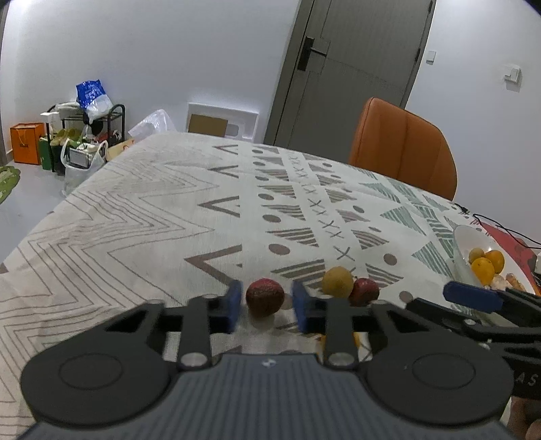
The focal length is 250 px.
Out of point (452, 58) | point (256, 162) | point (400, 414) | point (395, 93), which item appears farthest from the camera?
point (395, 93)

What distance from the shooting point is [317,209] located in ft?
0.969

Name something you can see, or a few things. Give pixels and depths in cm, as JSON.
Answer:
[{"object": "yellow fruit", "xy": [336, 282], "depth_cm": 18.3}, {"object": "dark red fruit", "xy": [264, 297], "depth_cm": 15.8}, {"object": "bench", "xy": [135, 216], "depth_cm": 20.7}]

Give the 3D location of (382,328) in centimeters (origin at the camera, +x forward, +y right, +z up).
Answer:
(7.3, 3.8, -3.4)

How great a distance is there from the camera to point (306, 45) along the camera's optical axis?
1.244 meters

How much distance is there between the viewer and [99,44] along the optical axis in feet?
3.563

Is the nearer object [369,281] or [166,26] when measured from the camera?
[369,281]

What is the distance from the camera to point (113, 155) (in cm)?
132.1

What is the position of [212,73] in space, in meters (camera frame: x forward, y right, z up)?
(1.335, -0.353, 0.952)

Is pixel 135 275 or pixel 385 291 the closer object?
pixel 135 275

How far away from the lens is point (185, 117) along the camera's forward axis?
1486mm

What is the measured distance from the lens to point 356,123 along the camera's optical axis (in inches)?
60.93

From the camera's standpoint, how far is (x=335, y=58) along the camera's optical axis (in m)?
1.290

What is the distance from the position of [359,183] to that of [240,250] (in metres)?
0.279

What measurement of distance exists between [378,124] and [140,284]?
71.2cm

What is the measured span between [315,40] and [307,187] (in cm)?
142.5

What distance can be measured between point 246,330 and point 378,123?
689 millimetres

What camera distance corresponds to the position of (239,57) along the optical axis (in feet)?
4.219
